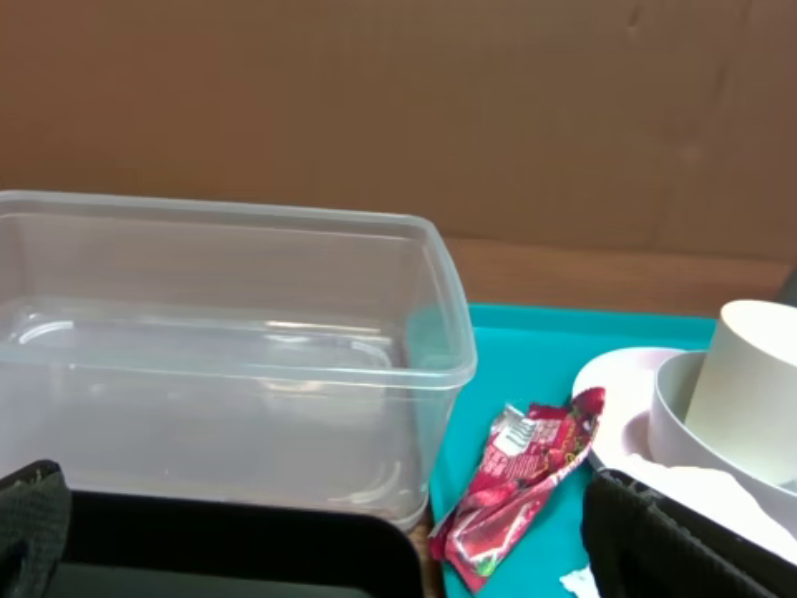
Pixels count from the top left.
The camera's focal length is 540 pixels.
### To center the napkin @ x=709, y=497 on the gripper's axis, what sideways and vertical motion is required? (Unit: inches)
6.9 to the right and 4.6 down

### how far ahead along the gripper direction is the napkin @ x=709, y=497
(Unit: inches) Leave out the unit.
4.3

